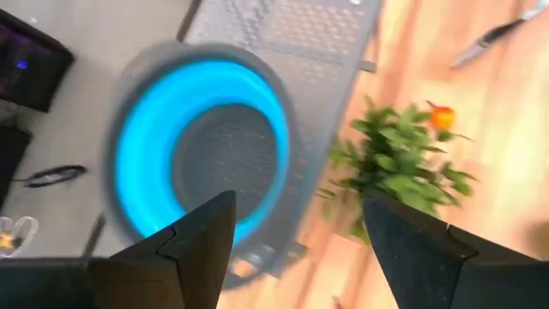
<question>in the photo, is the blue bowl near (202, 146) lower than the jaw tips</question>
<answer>no</answer>
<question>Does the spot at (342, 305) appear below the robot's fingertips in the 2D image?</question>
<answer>yes</answer>
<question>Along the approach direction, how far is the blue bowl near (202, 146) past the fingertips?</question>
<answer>0.196 meters</answer>
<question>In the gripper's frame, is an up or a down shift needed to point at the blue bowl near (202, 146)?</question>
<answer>down</answer>
